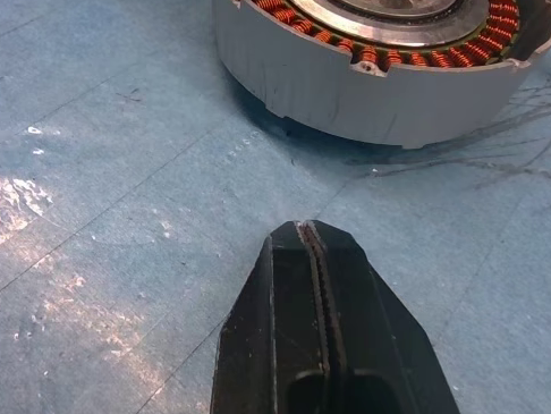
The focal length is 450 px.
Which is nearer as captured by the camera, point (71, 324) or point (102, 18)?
point (71, 324)

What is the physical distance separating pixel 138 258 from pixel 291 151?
0.049 meters

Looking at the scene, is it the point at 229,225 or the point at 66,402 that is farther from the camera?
the point at 229,225

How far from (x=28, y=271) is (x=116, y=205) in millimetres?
24

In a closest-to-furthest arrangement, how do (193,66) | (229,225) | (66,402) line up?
(66,402), (229,225), (193,66)

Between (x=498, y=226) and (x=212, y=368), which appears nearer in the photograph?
(x=212, y=368)

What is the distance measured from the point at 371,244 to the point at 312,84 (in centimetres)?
4.1

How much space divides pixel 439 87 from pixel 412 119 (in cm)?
1.0

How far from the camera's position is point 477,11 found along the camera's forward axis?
0.124 m

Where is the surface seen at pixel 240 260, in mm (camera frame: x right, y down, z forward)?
(-8, 12, 103)

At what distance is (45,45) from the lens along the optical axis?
12.8 centimetres

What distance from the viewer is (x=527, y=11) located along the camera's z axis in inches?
5.08

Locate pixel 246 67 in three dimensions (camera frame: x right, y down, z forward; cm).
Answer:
(-0.7, -3.6, 11.4)

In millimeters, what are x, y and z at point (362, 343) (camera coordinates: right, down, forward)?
(12, 19, 64)

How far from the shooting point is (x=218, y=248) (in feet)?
0.340

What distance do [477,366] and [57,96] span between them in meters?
0.123

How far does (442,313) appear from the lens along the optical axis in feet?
0.342

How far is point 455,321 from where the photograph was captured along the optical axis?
10.4 cm

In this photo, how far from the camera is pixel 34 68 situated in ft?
0.402

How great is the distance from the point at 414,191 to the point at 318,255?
52mm

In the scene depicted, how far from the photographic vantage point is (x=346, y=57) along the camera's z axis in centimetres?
9.7

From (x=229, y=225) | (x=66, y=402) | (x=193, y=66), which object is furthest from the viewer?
(x=193, y=66)

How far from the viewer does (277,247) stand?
0.270 feet
